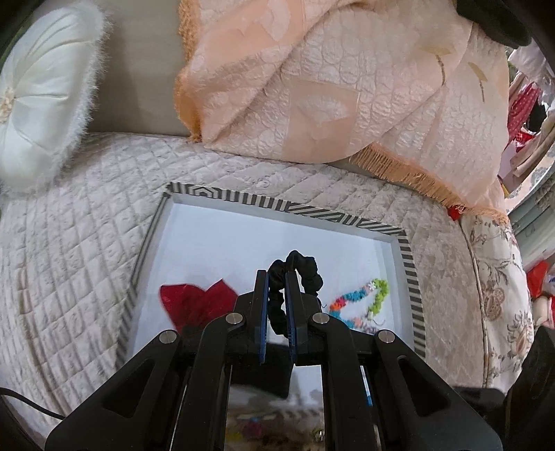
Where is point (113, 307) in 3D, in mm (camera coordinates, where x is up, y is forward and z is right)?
(-87, 173, -175)

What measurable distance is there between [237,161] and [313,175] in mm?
126

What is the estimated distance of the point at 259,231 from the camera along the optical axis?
0.26 m

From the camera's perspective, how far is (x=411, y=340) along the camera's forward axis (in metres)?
0.21

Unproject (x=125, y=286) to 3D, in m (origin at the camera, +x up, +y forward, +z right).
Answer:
(-0.065, 0.189, -0.165)

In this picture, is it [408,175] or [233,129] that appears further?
[408,175]

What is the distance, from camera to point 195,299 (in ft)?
0.58

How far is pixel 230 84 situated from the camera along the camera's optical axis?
24.0cm

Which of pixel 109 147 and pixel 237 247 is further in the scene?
pixel 109 147

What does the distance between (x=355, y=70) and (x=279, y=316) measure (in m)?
0.32

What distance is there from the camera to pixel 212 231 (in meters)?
0.24

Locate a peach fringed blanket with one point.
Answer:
[330, 87]

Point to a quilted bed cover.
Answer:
[69, 243]

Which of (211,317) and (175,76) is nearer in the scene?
(211,317)

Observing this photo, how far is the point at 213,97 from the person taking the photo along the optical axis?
258 millimetres

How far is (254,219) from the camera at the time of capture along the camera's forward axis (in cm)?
26.5

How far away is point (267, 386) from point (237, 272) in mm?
124

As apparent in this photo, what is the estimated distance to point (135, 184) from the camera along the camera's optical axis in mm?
260

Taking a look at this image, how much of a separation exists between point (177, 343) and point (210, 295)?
0.12 metres

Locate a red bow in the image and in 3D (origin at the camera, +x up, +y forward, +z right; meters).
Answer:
[194, 302], at (-0.067, 0.174, -0.071)
